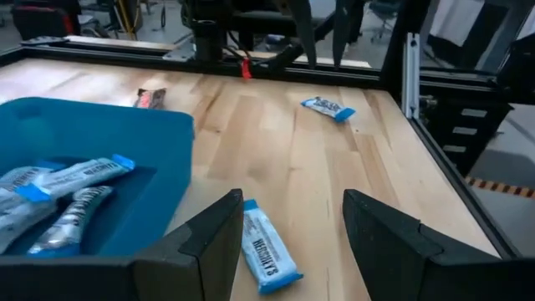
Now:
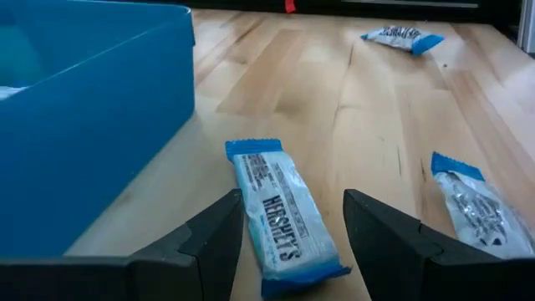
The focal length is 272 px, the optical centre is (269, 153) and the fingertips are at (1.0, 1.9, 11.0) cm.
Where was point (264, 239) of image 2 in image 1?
[256, 264]
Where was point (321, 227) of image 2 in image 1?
[286, 254]
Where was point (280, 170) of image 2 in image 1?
[259, 222]
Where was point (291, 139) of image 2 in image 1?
[261, 197]
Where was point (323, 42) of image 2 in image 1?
[274, 108]
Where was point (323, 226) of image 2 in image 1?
[287, 253]
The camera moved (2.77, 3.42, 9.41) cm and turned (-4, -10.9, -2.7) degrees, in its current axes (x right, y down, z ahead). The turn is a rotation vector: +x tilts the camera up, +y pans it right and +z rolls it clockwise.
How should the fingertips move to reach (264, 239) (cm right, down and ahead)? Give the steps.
Match in image 1: (256, 264)
Lens distortion: small
Corrected for the turn = (256, 264) rotated by (4, 10.9, 2.7) degrees = (303, 244)
Disparity in x = 303 − 264 = 39 px
Pixels from centre = 303 − 269 = 34 px
Depth = (focal length × move right − pixels from centre × move ahead) ÷ disparity = (272 × 2.77 − 34 × 9.41) ÷ 39 = (753.44 − 319.94) ÷ 39 = 433.5 ÷ 39 = 11.1 cm
Right of the camera = (x − centre x) × depth ÷ focal length = (264 − 269) × 11.1 ÷ 272 = -0.2 cm
Down from the camera = (y − centre y) × depth ÷ focal length = (239 − 153) × 11.1 ÷ 272 = 3.5 cm
From the fingertips = (right, down, depth) − fingertips = (-0.2, 3.5, 11.1) − (1.0, 1.9, 11.0) = (-1.2, 1.6, 0.1) cm
Between the fingers? maybe
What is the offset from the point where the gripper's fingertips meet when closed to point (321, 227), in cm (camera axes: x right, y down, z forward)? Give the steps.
Match in image 1: (286, 254)
Lens distortion: small
Corrected for the turn = (286, 254) rotated by (4, 10.9, 2.7) degrees = (334, 237)
Disparity in x = 334 − 321 = 13 px
Pixels from centre = 334 − 269 = 65 px
Depth = (focal length × move right − pixels from centre × move ahead) ÷ disparity = (272 × 2.77 − 65 × 9.41) ÷ 13 = (753.44 − 611.65) ÷ 13 = 141.79 ÷ 13 = 10.9 cm
Right of the camera = (x − centre x) × depth ÷ focal length = (321 − 269) × 10.9 ÷ 272 = 2.1 cm
Down from the camera = (y − centre y) × depth ÷ focal length = (227 − 153) × 10.9 ÷ 272 = 3.0 cm
From the fingertips = (right, down, depth) − fingertips = (2.1, 3.0, 10.9) − (1.0, 1.9, 11.0) = (1.1, 1.1, -0.1) cm
Between the fingers? yes
